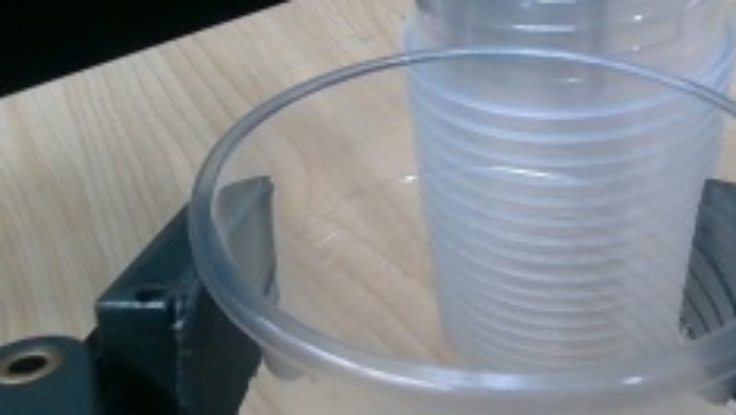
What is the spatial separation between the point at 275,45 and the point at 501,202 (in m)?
0.272

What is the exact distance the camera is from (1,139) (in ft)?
1.131

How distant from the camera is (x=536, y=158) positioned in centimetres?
12.6

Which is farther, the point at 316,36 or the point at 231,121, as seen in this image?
the point at 316,36

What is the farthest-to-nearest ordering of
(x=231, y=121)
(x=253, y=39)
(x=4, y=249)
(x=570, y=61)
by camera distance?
(x=253, y=39)
(x=231, y=121)
(x=4, y=249)
(x=570, y=61)

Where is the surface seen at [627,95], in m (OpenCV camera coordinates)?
(0.043, -0.019, 0.111)

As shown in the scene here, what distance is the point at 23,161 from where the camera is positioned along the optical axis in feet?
1.059

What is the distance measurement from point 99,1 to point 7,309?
0.331m

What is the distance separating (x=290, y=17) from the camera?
40.8 centimetres

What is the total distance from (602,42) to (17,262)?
0.233m

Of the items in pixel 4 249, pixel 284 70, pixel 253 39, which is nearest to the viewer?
pixel 4 249

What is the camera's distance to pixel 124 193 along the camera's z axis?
0.289 meters

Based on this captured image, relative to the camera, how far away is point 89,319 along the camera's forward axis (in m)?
0.233

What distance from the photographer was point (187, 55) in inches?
15.26

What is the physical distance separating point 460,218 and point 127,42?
0.459 meters

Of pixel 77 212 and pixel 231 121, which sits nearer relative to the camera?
pixel 77 212

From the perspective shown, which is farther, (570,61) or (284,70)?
(284,70)

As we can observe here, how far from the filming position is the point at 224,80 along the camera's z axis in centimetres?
35.5

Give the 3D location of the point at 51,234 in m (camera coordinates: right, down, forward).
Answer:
(-0.123, 0.010, 0.275)

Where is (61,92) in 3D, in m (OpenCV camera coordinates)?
(-0.163, -0.061, 0.375)

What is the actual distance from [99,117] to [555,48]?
0.931ft

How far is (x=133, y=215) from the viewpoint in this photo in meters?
0.276
